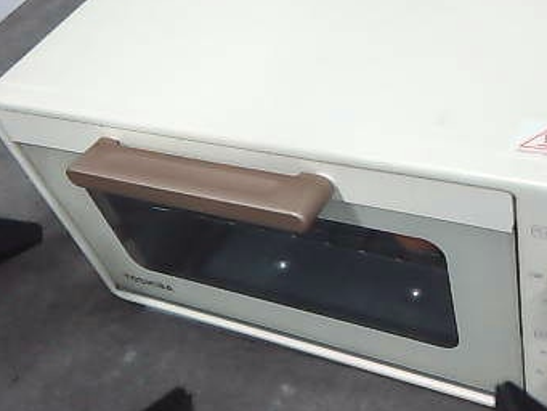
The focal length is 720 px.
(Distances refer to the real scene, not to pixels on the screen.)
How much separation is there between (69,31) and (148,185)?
14.6 centimetres

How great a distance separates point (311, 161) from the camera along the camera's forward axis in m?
0.31

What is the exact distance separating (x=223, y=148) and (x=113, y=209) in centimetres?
15.8

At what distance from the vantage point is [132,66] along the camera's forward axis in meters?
0.39

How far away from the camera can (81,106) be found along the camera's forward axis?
0.38 metres

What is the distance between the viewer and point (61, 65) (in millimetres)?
412

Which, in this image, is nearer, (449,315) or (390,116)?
(390,116)

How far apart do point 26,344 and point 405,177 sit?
375 mm

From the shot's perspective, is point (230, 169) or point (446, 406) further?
point (446, 406)

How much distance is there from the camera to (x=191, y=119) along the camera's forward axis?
0.34 m

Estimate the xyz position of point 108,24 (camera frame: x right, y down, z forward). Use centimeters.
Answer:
(-9.4, -10.4, 43.3)

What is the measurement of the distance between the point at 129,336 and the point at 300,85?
10.79 inches

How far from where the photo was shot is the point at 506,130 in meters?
0.28

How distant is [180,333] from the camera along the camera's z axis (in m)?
0.53

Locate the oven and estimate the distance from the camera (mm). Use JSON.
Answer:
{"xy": [376, 126], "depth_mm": 306}

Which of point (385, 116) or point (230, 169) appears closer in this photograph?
point (385, 116)

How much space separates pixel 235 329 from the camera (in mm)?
482

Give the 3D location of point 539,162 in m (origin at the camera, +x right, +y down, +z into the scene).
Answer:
(0.100, -0.016, 0.264)
